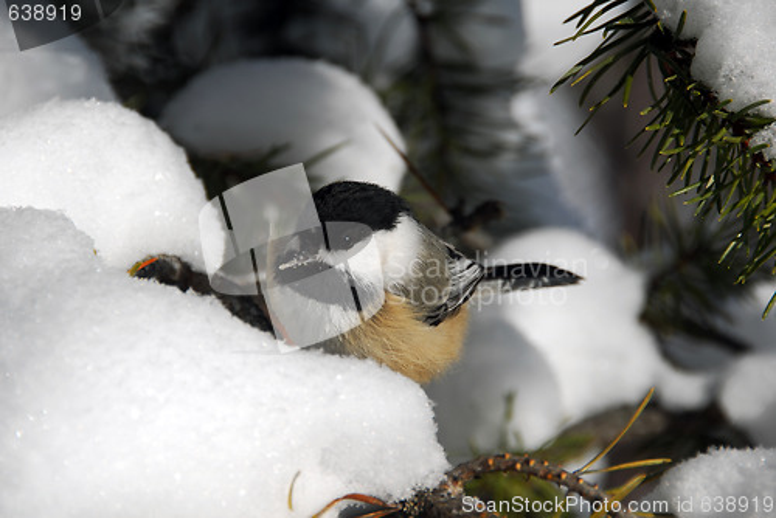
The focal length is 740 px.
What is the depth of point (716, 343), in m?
0.327
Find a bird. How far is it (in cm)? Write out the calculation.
Pixel: (385, 281)
Edge pixels: (273, 262), (578, 281)
Span in the image = sqrt((578 - 273)^2 + (281 - 262)^2) = 306 px
True span ≈ 10.5 cm
Depth = focal length * true span / span in the image = 740 * 10.5 / 306 = 25.4 cm
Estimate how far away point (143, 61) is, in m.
0.256
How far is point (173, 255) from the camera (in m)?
0.226
